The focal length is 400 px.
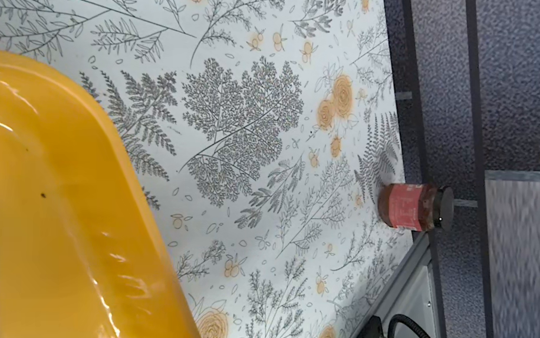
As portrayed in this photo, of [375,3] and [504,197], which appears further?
[504,197]

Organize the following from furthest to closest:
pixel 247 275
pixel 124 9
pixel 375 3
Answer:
pixel 375 3 → pixel 247 275 → pixel 124 9

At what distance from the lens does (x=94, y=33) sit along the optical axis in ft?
0.807

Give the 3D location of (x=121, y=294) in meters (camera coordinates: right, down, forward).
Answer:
(-0.089, 0.072, 0.243)

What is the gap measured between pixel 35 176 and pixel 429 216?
0.415 meters

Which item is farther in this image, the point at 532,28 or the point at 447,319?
the point at 447,319

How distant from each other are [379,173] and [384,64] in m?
0.136

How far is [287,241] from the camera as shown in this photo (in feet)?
1.263

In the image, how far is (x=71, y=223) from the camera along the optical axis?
0.758 ft

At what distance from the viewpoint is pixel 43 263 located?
223 mm

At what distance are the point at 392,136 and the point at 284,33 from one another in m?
0.251

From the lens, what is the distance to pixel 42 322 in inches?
8.75

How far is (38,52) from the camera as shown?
0.224 m

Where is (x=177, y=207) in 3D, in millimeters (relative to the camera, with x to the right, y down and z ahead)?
(-65, 26, 290)

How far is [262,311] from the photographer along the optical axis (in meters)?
0.361

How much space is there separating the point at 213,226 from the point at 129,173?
13.4 centimetres

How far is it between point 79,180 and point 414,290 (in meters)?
0.570

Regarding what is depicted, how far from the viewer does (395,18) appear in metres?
0.580

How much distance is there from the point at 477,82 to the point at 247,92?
0.367 metres

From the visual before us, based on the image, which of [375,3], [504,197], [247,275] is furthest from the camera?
[504,197]

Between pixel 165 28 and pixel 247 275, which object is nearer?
pixel 165 28

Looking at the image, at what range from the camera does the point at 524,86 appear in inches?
19.96

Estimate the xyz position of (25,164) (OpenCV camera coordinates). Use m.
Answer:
(-0.127, -0.001, 0.216)
